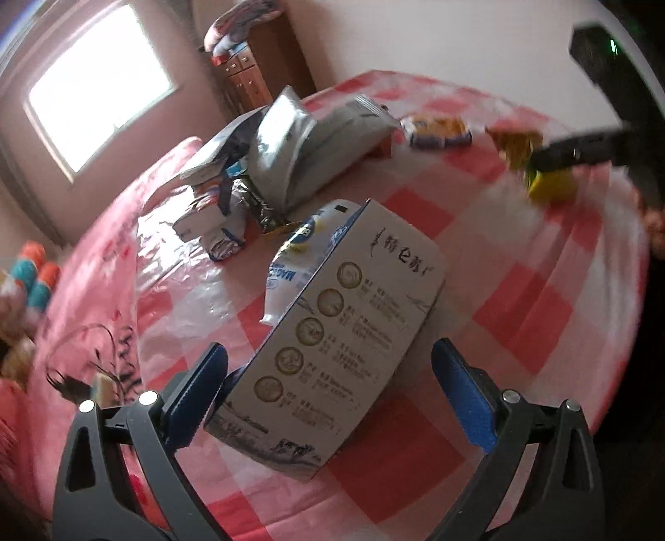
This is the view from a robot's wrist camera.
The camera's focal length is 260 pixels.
Input: What depth does the camera see pixel (496, 248) at? Measure in centimetres. Roughly is fine.
Output: 15 centimeters, roughly.
Input: pixel (297, 408) vs pixel (176, 311), which is further away
Output: Farther: pixel (176, 311)
Input: What is the depth value of pixel (267, 229)? Measure in centimetres. Roughly is fine.
Output: 19 centimeters.
Input: How much is the distance from pixel (297, 408) to pixel (496, 248)? Measure in centimetres. Roughly is fine.
Output: It's about 16 centimeters.
Input: Given 30 centimeters, is pixel (488, 224) nearer the camera than that? (yes/no)
Output: yes
Input: From this vantage point, how far off is pixel (336, 274)? Measure in centimetres. Roughly is fine.
Output: 11 centimeters from the camera.
